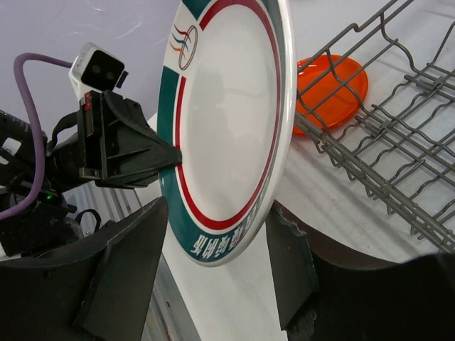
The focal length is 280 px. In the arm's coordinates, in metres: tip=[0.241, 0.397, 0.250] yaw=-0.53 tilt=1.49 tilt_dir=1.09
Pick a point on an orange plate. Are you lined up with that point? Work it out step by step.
Orange plate: pixel (342, 106)
Spot straight below the gripper: (235, 221)
Gap right in the image: about 0.079 m
Gap up in the image: about 0.231 m
Image right, in the arm's axes = (cos(yaw), sin(yaw)) = (cos(-0.53), sin(-0.53)) = (0.863, -0.506)
Image up, in the arm's axes = (-sin(yaw), cos(yaw)) = (0.506, 0.863)
Move = gap right * image right + gap up * image up = 0.079 * (0.863, -0.506) + 0.231 * (0.506, 0.863) = (0.185, 0.159) m
Target = tip + move = (0.241, 0.397) + (0.185, 0.159) = (0.426, 0.556) m
Length of the move = sqrt(0.185^2 + 0.159^2) = 0.244 m
Lined up (within 0.02 m)? 0.244 >= 0.02, so no
